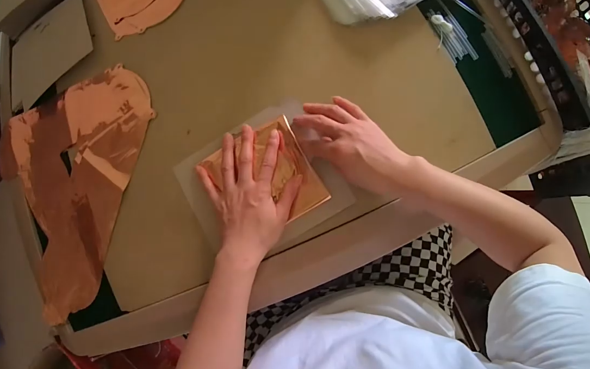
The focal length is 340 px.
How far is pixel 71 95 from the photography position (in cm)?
46.1

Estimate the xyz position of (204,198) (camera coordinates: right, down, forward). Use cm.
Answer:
(-11.9, 1.8, 42.8)

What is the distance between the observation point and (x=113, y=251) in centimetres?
43.5

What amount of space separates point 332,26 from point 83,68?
412 millimetres

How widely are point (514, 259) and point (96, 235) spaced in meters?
0.568

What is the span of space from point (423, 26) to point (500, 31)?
0.139m

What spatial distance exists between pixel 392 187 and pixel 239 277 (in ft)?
0.658

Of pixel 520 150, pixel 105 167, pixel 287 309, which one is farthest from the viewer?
pixel 287 309

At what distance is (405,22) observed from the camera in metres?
0.425

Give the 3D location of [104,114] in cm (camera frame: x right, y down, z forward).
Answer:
(-29.6, -11.1, 45.1)

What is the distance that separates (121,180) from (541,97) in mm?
647

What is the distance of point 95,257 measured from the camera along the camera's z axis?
446 mm

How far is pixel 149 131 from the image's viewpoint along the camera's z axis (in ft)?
1.463

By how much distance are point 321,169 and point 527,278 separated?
270 millimetres

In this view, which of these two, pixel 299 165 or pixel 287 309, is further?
pixel 287 309

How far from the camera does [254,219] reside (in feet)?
1.276

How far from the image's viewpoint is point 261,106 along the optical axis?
433 millimetres

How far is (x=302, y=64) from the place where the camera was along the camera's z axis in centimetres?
43.2

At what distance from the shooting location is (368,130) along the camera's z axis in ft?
1.230

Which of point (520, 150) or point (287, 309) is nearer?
point (520, 150)

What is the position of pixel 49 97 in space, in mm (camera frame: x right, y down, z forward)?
(-442, -159, 468)

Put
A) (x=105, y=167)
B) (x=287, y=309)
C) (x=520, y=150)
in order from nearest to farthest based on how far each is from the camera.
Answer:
(x=520, y=150) < (x=105, y=167) < (x=287, y=309)
